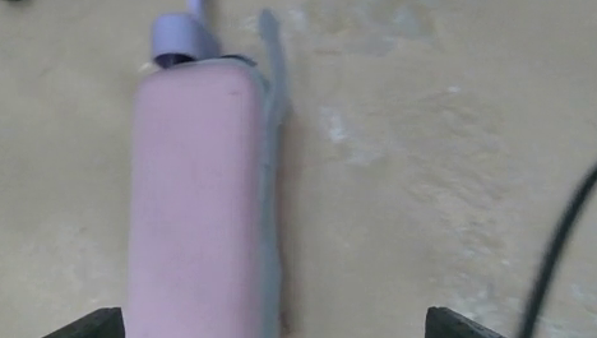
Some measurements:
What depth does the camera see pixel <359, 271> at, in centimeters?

31.4

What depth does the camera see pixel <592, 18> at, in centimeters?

32.0

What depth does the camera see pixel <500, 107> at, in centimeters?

31.9

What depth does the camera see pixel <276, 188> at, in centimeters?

32.7

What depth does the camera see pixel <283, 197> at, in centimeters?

32.6

